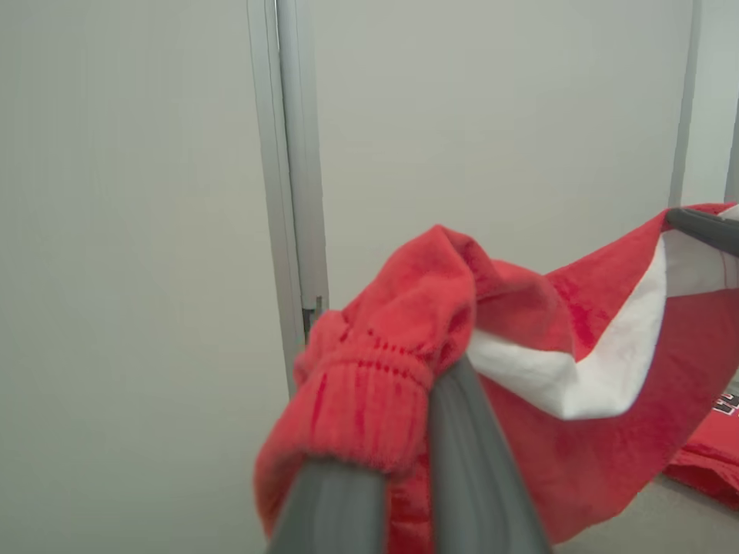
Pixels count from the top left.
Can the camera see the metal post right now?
yep
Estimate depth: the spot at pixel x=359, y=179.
around 50.0 centimeters
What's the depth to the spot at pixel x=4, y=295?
around 36.6 centimeters
